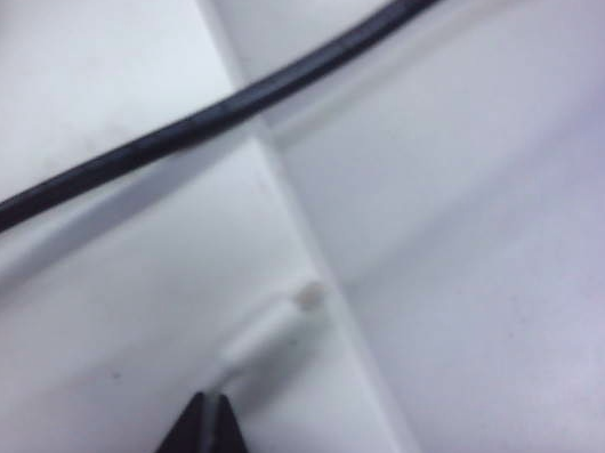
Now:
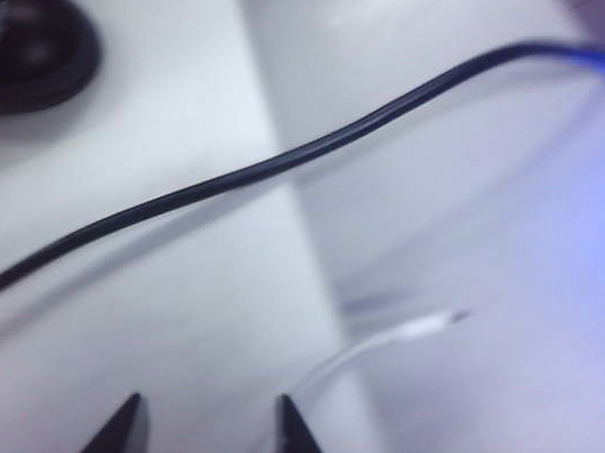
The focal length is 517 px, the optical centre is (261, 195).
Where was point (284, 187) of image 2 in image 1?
[256, 145]
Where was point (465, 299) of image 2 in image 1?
[540, 285]
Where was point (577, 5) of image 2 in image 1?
out of view
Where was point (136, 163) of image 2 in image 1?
[23, 134]
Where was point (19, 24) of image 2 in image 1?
out of view
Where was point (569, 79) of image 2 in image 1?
out of view
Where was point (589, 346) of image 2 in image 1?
out of view
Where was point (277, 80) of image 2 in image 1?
[234, 5]
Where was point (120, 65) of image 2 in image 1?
out of view
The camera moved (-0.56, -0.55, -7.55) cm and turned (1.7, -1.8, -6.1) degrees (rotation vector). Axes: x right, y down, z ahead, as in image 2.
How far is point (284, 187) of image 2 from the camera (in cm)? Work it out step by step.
Same point in image 1: (256, 145)
Lens distortion: small
Corrected for the turn = (256, 145) rotated by (-1.7, 1.8, 6.1) degrees = (277, 161)
Shift in y = 161 - 187 = -26 px
Pixels from centre = 161 - 195 = -34 px
Depth = (focal length * move down - pixels from centre * move ahead) / shift = (517 * (-0.55) - (-34) * (-7.55)) / (-26) = (-284.35 - 256.7) / (-26) = -541.05 / (-26) = 20.8 cm
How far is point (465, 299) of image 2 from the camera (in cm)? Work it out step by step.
Same point in image 1: (540, 285)
Lens distortion: small
Corrected for the turn = (540, 285) rotated by (-1.7, 1.8, 6.1) degrees = (551, 333)
Shift in x = 551 - 465 = 86 px
Pixels from centre = 551 - 261 = 290 px
Depth = (focal length * move right - pixels from centre * move ahead) / shift = (517 * (-0.56) - 290 * (-7.55)) / 86 = (-289.52 - (-2189.5)) / 86 = 1899.98 / 86 = 22.1 cm
